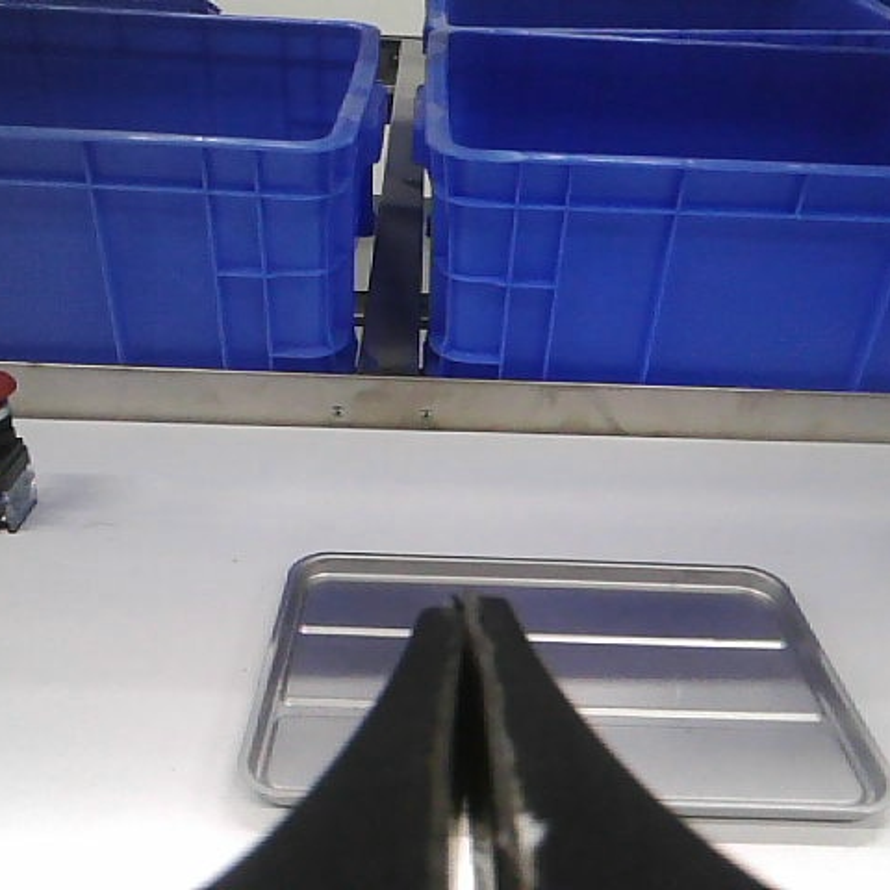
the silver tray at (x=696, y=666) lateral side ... right
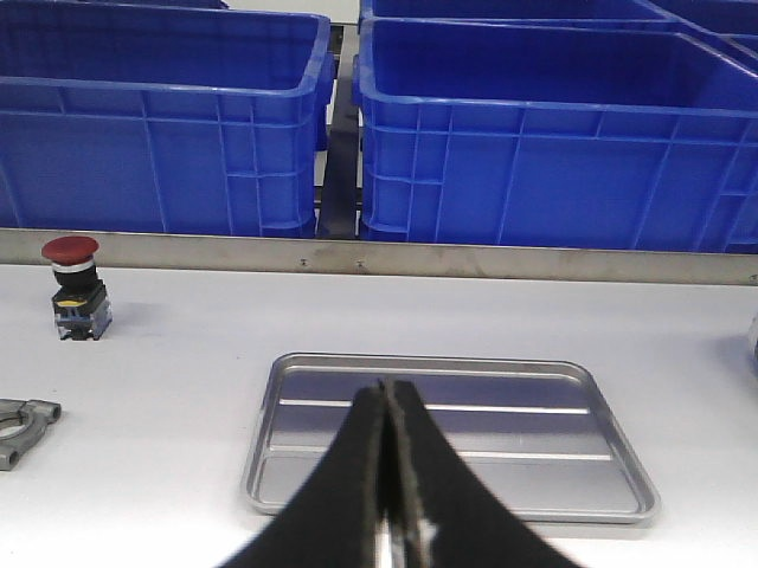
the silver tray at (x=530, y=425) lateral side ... right
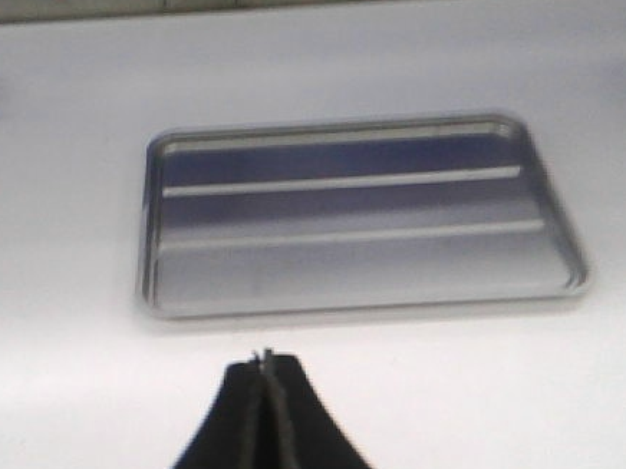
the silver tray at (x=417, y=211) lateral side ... right
